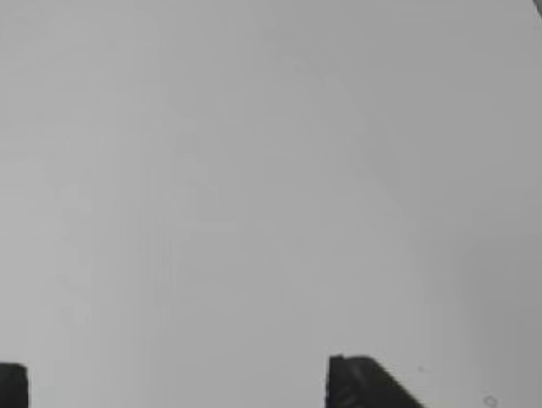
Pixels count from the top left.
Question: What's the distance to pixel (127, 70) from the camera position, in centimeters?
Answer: 49.1 cm

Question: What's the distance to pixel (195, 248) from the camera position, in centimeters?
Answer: 41.6 cm

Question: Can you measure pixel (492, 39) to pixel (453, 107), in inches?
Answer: 3.0 in

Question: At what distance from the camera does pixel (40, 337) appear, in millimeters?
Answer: 369 mm

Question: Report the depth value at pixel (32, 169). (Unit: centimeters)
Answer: 43.2 cm

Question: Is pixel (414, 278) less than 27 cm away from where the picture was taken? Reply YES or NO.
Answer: NO

